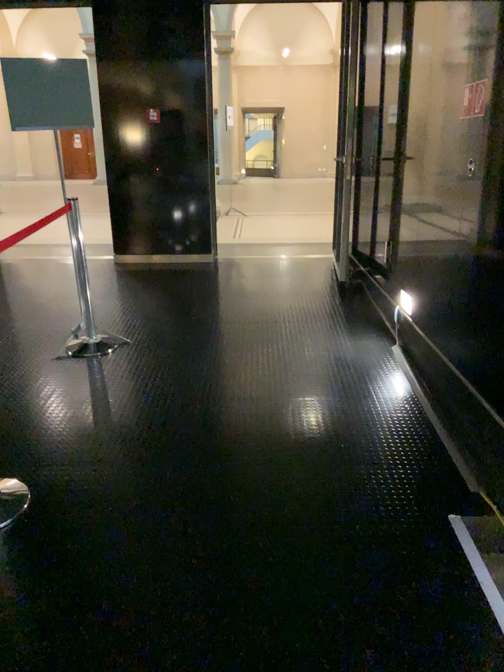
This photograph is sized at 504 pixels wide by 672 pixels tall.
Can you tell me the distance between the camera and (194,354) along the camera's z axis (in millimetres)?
3773

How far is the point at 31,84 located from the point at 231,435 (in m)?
2.40

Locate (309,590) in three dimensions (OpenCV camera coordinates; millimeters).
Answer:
(196, 871, 1860)

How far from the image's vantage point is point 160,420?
2939 mm

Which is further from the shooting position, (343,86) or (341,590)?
(343,86)

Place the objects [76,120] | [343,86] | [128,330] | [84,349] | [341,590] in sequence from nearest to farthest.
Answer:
[341,590], [76,120], [84,349], [128,330], [343,86]

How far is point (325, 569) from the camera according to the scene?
199 cm

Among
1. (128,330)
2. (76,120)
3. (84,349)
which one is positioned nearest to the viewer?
(76,120)

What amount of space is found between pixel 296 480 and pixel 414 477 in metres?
0.51

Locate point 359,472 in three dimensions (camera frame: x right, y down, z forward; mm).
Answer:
(485, 642, 2494)

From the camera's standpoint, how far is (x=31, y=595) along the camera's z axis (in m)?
1.87

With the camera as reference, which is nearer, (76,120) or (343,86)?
(76,120)

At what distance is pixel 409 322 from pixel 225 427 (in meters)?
1.44

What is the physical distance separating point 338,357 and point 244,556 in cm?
185

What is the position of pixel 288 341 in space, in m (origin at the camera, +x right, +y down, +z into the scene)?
(0.27, 0.09, 3.97)

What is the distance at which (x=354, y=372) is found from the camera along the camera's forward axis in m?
3.42

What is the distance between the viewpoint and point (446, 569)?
1944mm

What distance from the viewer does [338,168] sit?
4.75m

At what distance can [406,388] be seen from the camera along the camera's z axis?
3.22 metres

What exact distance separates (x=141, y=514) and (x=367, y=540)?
889 mm

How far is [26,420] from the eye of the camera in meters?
2.96

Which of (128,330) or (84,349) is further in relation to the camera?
(128,330)

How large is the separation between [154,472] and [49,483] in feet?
1.48
